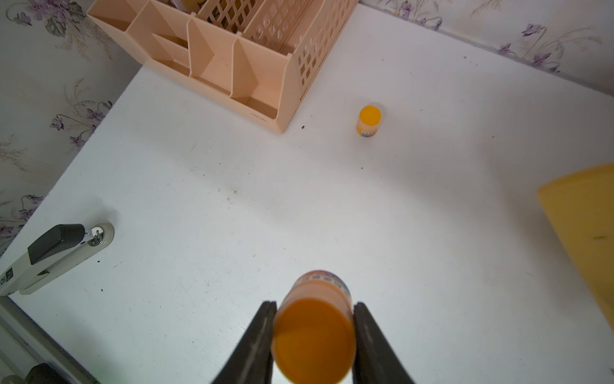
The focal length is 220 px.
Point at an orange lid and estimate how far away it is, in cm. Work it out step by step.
Pixel: (314, 339)
Endpoints: (272, 341), (355, 341)
Apparent span = 355 - 272 = 83 px
Physical span: about 2.9 cm
Distance = focal length * physical span / apparent span = 220 * 2.9 / 83 = 7.7 cm
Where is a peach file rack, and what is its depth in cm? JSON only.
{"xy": [246, 51], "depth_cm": 30.1}
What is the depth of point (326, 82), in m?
0.370
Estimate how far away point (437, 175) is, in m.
0.319
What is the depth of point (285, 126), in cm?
34.5
